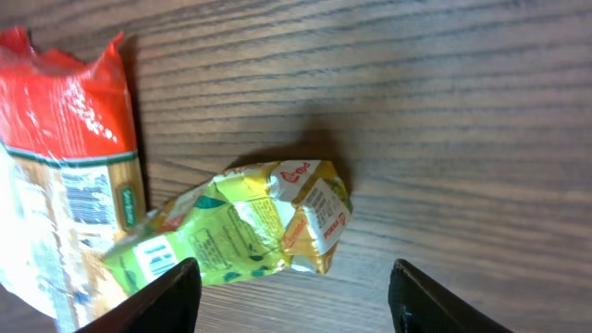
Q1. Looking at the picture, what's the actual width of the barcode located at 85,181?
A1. 2.6 centimetres

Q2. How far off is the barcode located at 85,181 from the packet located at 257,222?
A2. 11.5 centimetres

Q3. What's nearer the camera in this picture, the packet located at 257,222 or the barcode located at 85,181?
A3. the packet

